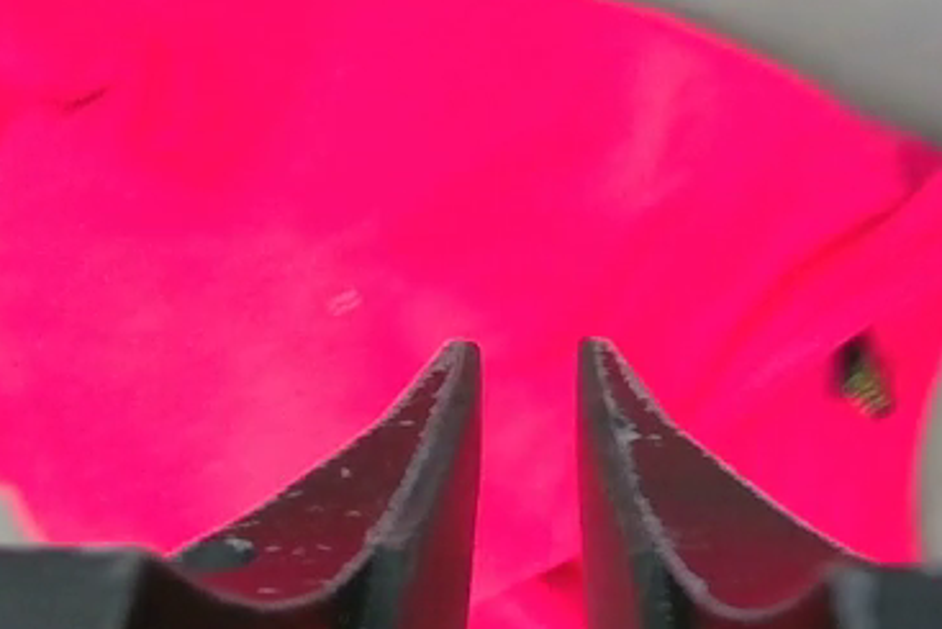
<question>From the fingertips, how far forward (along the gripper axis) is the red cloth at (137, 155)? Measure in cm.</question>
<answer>The red cloth at (137, 155): 12.5 centimetres.</answer>
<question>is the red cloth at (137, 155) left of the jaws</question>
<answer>Yep.</answer>
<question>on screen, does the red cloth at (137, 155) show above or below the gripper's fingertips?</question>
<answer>In the photo, the red cloth at (137, 155) is above the gripper's fingertips.</answer>
